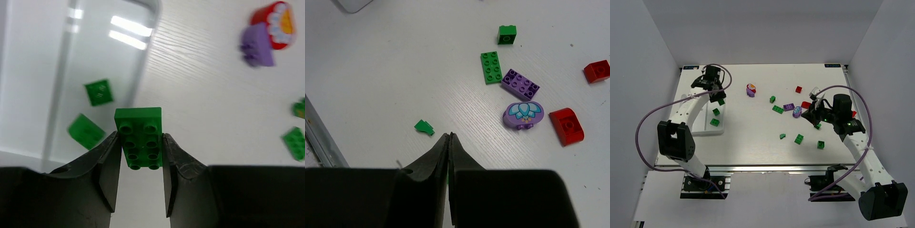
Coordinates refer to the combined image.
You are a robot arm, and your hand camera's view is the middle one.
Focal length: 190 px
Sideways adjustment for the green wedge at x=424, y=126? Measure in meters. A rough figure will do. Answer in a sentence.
Measured sideways from the fingers, the position of the green wedge at x=424, y=126 is 0.05 m left.
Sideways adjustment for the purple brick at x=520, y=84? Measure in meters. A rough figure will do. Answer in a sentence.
Measured sideways from the fingers, the position of the purple brick at x=520, y=84 is 0.12 m right.
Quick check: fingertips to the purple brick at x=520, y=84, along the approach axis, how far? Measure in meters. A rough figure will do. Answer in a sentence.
For the fingertips to be even with the purple brick at x=520, y=84, the arm must advance 0.18 m.
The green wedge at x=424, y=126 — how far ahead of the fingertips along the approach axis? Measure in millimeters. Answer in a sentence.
The gripper's remaining advance to be level with the green wedge at x=424, y=126 is 114 mm.
